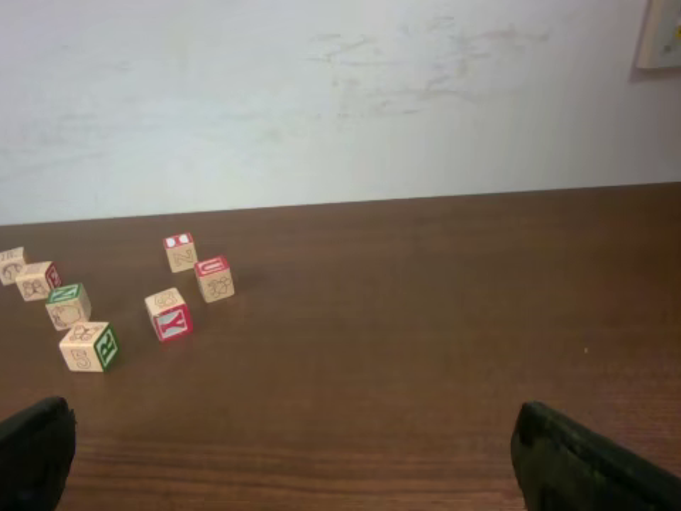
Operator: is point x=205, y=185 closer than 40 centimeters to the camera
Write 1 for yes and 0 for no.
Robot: 0
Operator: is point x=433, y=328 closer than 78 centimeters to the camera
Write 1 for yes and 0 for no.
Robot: 1
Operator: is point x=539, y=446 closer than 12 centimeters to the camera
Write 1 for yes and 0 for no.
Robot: 1
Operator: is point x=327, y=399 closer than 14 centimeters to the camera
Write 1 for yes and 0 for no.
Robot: 0
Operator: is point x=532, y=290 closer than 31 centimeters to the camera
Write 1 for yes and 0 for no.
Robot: 0
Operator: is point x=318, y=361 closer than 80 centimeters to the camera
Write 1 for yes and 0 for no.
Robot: 1
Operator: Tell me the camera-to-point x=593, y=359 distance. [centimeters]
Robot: 35.3 centimeters
